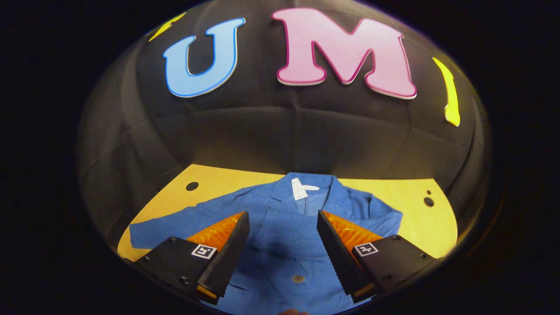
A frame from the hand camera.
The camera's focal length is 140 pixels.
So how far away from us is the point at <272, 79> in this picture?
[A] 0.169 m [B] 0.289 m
[B] 0.289 m
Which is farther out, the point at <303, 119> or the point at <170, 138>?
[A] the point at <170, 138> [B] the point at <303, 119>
[A] the point at <170, 138>
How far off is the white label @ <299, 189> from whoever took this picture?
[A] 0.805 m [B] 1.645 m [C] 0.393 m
[C] 0.393 m
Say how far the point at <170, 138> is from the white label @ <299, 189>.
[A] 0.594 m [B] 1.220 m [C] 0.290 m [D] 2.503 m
[A] 0.594 m
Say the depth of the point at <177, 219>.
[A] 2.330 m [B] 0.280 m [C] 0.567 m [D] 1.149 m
[B] 0.280 m
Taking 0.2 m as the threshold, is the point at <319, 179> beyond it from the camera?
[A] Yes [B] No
[A] Yes
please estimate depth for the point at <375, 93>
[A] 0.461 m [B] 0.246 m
[B] 0.246 m
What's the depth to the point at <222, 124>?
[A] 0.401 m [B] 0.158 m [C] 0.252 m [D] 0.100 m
[A] 0.401 m
